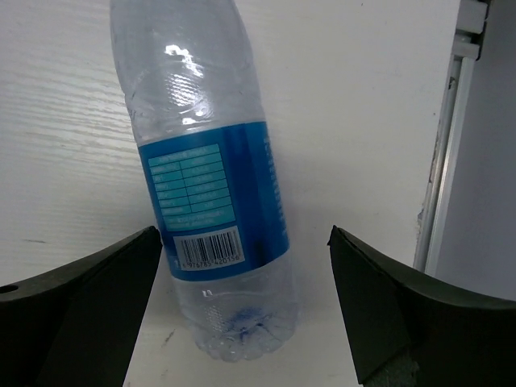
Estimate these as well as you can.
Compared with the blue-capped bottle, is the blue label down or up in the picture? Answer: down
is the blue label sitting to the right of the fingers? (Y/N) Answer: N
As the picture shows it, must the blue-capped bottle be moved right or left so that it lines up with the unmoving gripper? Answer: right
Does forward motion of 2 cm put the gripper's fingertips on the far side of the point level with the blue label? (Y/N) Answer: Y
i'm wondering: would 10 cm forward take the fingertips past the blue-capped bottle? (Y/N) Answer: Y
